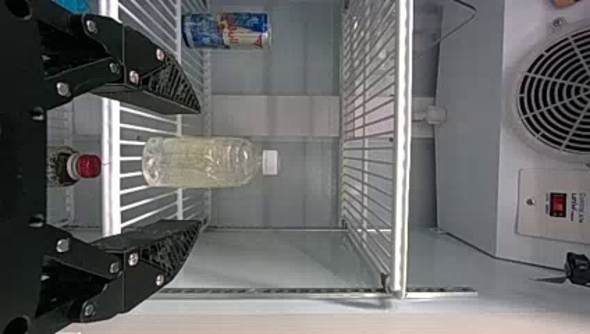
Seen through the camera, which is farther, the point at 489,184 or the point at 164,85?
the point at 489,184

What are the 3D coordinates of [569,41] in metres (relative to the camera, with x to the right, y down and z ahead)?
(0.350, -0.162, 0.389)

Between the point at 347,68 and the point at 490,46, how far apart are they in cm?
24.2

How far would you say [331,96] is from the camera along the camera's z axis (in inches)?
24.40

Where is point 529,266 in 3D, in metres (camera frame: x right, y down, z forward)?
(0.321, 0.141, 0.418)

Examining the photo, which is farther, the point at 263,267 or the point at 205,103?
the point at 205,103

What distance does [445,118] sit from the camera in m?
0.579

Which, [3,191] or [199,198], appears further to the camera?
[199,198]

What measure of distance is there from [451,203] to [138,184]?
0.608 metres

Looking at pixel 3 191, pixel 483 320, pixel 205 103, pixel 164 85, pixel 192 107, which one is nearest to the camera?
pixel 3 191

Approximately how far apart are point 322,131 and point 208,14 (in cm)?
29.6

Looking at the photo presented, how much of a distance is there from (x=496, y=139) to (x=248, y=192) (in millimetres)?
452

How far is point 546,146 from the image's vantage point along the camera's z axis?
400mm

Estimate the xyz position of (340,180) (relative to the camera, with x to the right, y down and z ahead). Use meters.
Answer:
(0.085, 0.031, 0.638)

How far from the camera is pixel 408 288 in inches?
13.44

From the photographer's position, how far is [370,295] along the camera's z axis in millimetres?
330

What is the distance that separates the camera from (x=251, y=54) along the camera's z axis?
0.623 meters

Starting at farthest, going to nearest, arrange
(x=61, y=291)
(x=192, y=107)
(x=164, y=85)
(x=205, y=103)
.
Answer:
(x=205, y=103) > (x=192, y=107) > (x=164, y=85) > (x=61, y=291)

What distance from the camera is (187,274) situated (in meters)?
0.389

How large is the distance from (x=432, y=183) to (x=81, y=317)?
64.2 cm

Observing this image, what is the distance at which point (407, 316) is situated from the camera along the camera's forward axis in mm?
296

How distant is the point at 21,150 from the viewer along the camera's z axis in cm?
7.9

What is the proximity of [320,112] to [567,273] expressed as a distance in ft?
1.483
